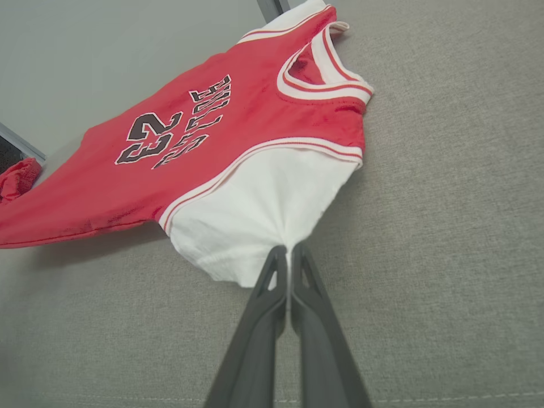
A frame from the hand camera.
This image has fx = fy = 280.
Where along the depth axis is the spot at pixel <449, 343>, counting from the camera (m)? The spot at pixel <449, 343> sits about 0.126 m away.
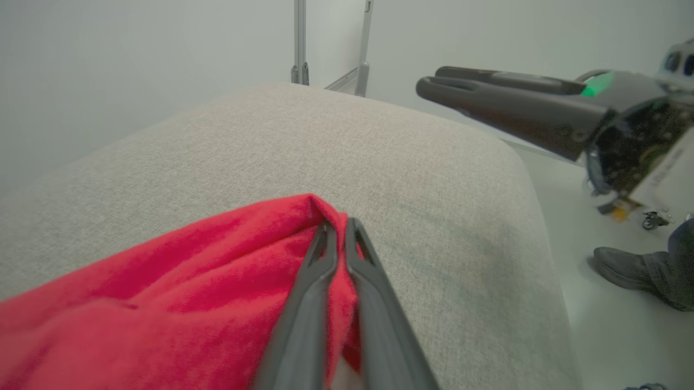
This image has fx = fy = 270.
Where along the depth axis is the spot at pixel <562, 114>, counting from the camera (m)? The spot at pixel <562, 114> sits about 0.093 m away.
